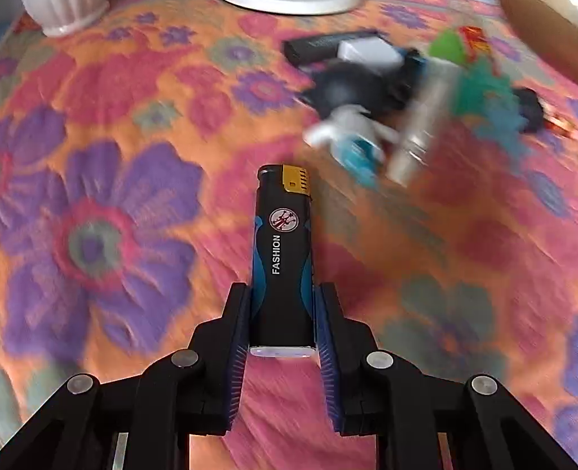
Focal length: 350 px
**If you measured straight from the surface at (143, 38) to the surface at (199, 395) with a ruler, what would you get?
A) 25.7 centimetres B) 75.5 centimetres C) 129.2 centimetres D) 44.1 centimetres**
A) 25.7 centimetres

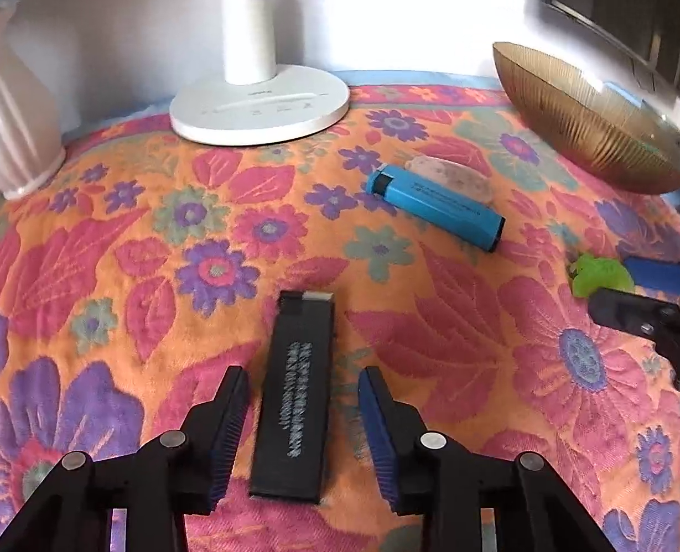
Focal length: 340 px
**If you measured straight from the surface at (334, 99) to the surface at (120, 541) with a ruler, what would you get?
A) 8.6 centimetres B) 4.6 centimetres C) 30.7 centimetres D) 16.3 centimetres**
C) 30.7 centimetres

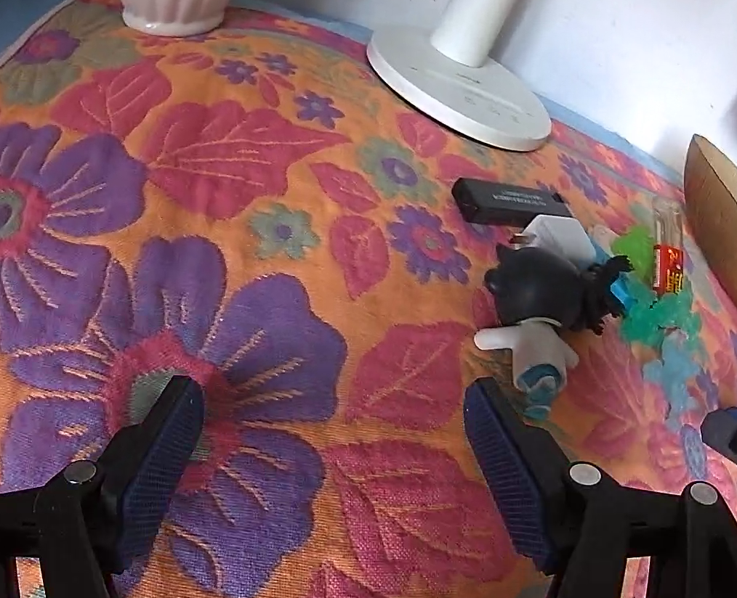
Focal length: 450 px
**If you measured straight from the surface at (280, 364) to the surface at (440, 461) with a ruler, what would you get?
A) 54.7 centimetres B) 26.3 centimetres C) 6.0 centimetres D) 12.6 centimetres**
C) 6.0 centimetres

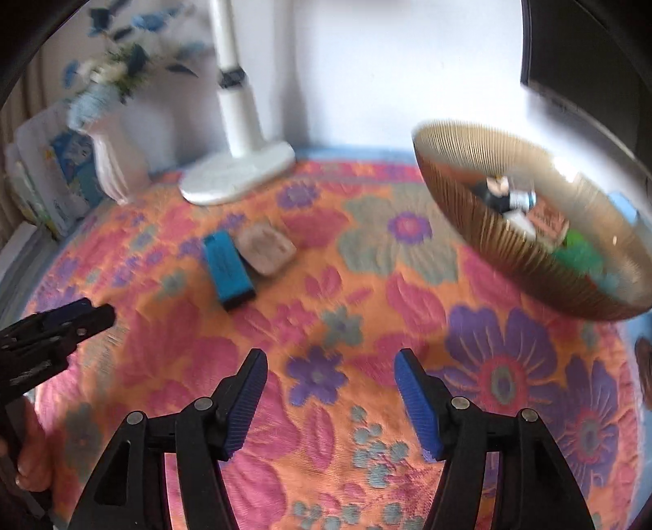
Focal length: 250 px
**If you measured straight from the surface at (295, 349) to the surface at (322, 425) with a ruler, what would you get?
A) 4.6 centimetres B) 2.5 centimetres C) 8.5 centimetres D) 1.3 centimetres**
A) 4.6 centimetres

